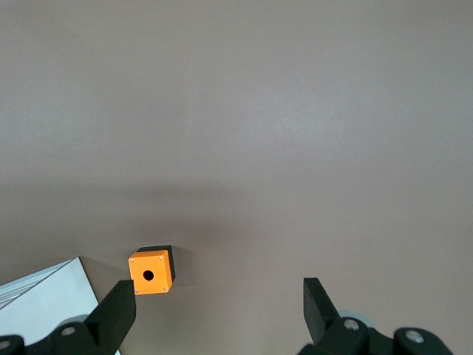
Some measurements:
Left or right: which way must the jaws travel to line up with the orange box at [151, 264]? Tell me briefly.
Left for the orange box.
Report the distance the orange box lies ahead of the fingertips along the gripper's heading. Answer in millimeters. Tell me briefly.
Approximately 385 mm.
